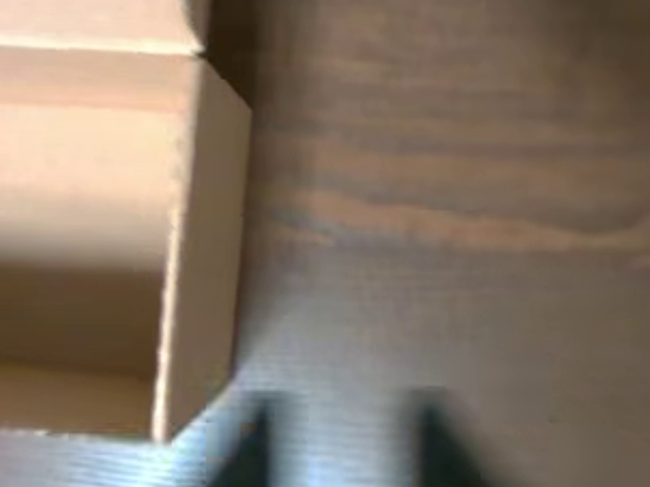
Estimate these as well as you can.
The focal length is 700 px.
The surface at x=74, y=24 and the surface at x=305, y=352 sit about 7 inches from each other.
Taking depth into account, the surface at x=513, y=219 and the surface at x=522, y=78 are 3 inches apart.
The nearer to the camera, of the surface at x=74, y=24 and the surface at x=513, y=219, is the surface at x=74, y=24.
